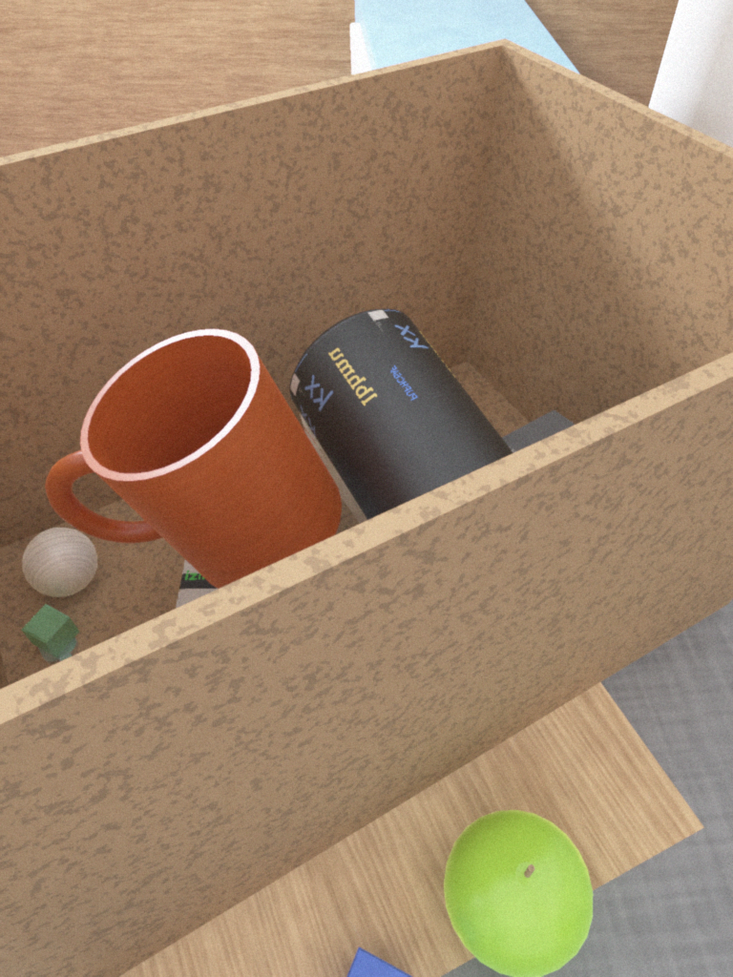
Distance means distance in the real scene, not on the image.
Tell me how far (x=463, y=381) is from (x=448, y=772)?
11.42 inches

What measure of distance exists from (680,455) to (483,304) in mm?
296

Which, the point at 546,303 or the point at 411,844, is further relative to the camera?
the point at 546,303

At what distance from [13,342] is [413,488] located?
8.57 inches

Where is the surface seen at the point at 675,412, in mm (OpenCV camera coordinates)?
(87, -21, 199)

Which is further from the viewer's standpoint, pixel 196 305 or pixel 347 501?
pixel 347 501

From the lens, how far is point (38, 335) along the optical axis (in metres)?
0.357

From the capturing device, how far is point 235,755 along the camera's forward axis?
205 mm

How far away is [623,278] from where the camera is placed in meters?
0.367

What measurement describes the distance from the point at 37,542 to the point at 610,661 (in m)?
0.314

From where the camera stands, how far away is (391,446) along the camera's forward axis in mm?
305

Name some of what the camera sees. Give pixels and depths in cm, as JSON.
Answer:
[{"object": "ball", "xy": [59, 562], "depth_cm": 38.6}, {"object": "can", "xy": [389, 411], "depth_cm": 30.9}]

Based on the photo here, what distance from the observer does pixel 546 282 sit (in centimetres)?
42.3

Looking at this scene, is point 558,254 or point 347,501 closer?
point 558,254

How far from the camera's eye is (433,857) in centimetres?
32.2

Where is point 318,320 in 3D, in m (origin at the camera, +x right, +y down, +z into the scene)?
(-0.030, -0.106, 0.442)

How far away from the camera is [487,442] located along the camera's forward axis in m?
0.307

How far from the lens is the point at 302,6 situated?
7.055 ft
